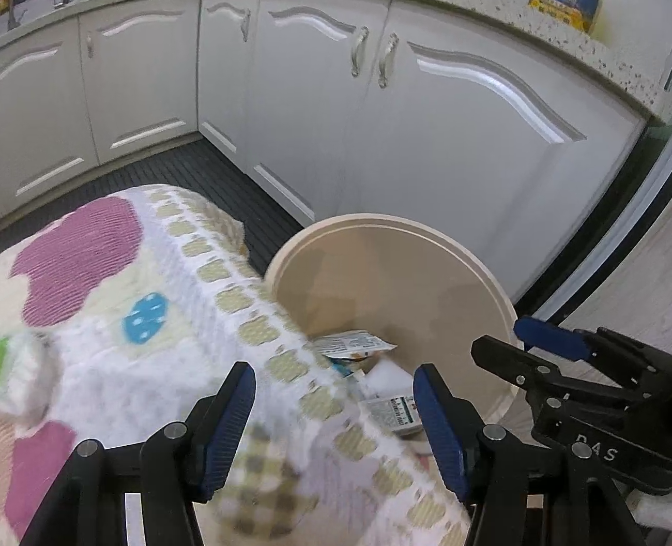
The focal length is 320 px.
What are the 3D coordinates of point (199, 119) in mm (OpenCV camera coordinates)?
(-590, -678, 1186)

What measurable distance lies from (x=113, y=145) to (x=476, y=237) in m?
1.310

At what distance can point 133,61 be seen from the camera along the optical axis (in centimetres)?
79.6

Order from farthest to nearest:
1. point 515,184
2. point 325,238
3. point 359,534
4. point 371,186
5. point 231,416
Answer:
1. point 371,186
2. point 515,184
3. point 325,238
4. point 359,534
5. point 231,416

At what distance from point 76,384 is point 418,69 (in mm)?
582

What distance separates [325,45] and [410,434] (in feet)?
2.391

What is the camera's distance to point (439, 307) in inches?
16.06

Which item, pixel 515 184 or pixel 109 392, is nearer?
pixel 109 392

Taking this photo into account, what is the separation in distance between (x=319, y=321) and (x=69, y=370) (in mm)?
349

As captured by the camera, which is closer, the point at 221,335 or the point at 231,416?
the point at 231,416

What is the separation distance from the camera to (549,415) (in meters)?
0.096

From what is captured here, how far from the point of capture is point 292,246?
12.18 inches

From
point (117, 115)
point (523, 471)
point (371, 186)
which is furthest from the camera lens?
point (117, 115)

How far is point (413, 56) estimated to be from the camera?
43.4 centimetres

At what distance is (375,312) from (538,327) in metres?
0.306

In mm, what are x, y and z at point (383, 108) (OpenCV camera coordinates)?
(89, -308, 534)

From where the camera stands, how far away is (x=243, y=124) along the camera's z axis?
91.9 cm

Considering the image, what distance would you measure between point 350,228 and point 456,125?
0.883 feet

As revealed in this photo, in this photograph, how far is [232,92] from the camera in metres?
0.896

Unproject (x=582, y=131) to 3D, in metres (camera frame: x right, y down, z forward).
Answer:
(0.326, -0.195, 0.297)

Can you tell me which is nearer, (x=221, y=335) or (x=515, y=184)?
(x=221, y=335)

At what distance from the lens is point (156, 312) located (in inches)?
6.50

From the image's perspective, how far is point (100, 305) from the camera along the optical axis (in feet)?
0.522
